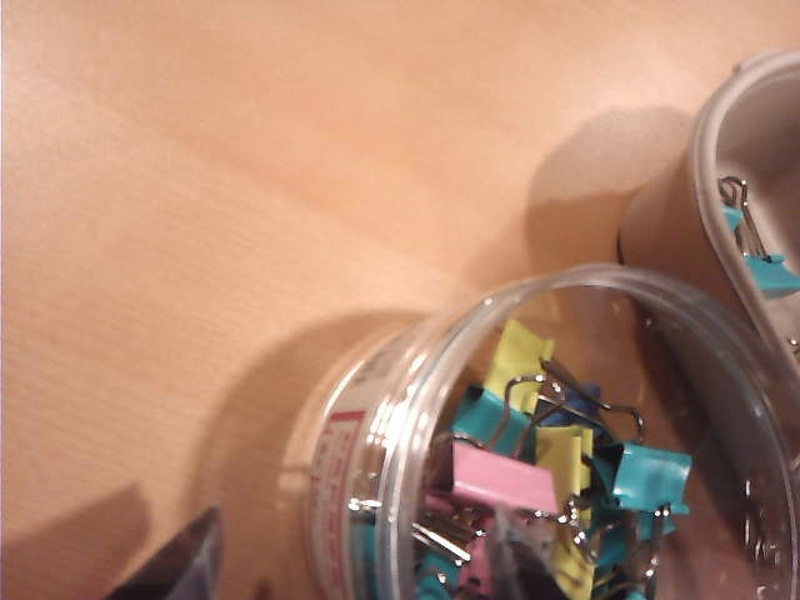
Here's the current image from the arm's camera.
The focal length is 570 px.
(1) What's the camera's distance to the clips? A rough figure will do.
Solution: 13 cm
(2) Please, the length of the clips? A rough figure will do.
Solution: 3 cm
